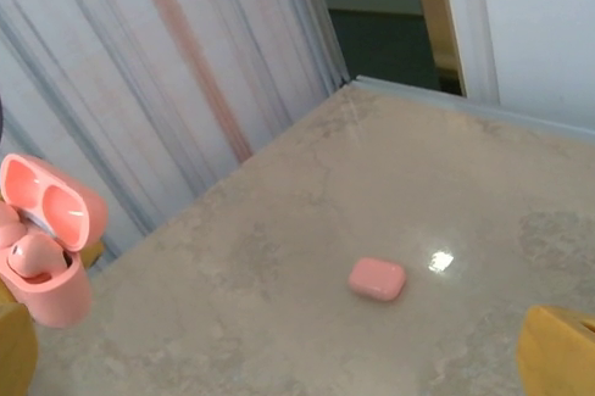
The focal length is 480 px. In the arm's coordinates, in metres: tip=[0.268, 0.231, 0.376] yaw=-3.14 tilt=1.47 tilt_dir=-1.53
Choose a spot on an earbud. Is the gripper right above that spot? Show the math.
Earbud: at (37, 255)
Spot straight below the gripper: below the image
Gap right in the image ≈ -0.086 m
Gap up in the image ≈ 0.054 m
Image right, in the arm's axes = (cos(yaw), sin(yaw)) = (cos(-3.14), sin(-3.14)) = (-1.000, -0.002)
Image up, in the arm's axes = (-sin(yaw), cos(yaw)) = (0.002, -1.000)
Move = gap right × image right + gap up × image up = -0.086 × (-1.000, -0.002) + 0.054 × (0.002, -1.000) = (0.086, -0.054) m
Goal = tip + move = (0.268, 0.231) + (0.086, -0.054) = (0.354, 0.177) m
Length of the move = √(0.086² + (-0.054)²) = 0.102 m
Lined up (within 0.02 m)? 0.102 ≥ 0.02, so no
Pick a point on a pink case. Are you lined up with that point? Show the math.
Pink case: at (34, 187)
Spot straight below the gripper: below the image
Gap right in the image ≈ -0.097 m
Gap up in the image ≈ 0.086 m
Image right, in the arm's axes = (cos(yaw), sin(yaw)) = (cos(-3.14), sin(-3.14)) = (-1.000, -0.002)
Image up, in the arm's axes = (-sin(yaw), cos(yaw)) = (0.002, -1.000)
Move = gap right × image right + gap up × image up = -0.097 × (-1.000, -0.002) + 0.086 × (0.002, -1.000) = (0.097, -0.086) m
Goal = tip + move = (0.268, 0.231) + (0.097, -0.086) = (0.365, 0.145) m
Length of the move = √(0.097² + (-0.086)²) = 0.130 m
Lined up (within 0.02 m)? 0.130 ≥ 0.02, so no
